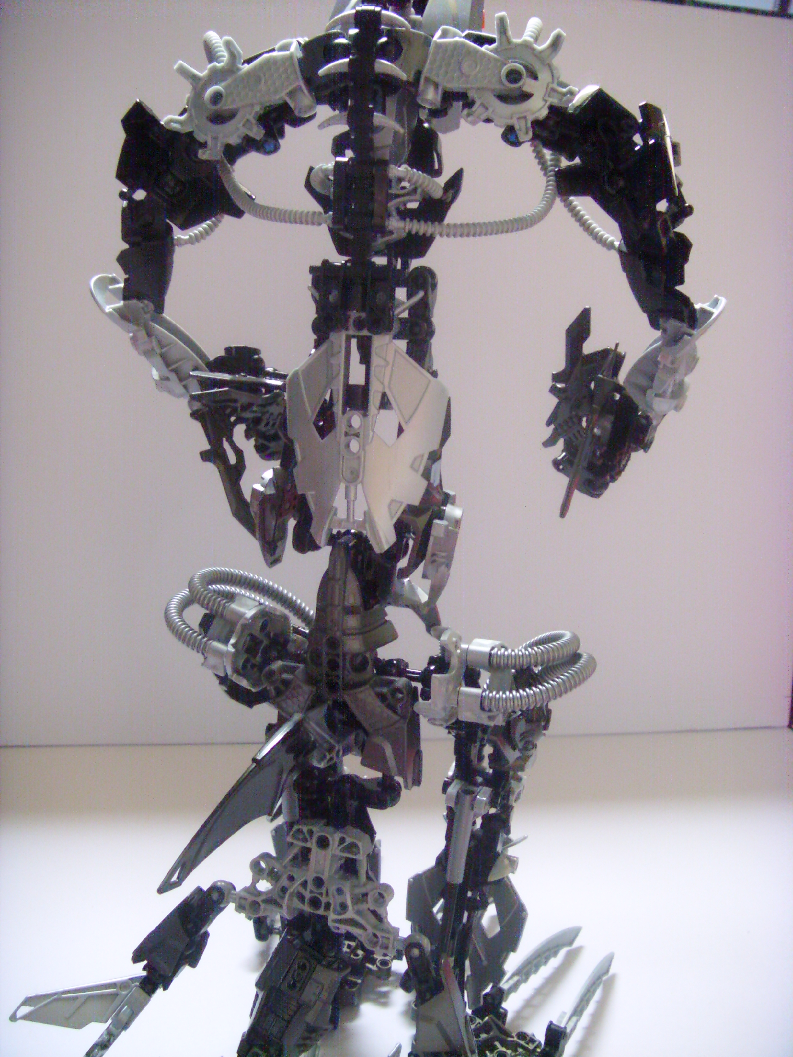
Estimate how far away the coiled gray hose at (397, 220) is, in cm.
33.0
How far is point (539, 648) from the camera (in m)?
0.36
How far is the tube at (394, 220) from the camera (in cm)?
33.0
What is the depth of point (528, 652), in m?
0.36
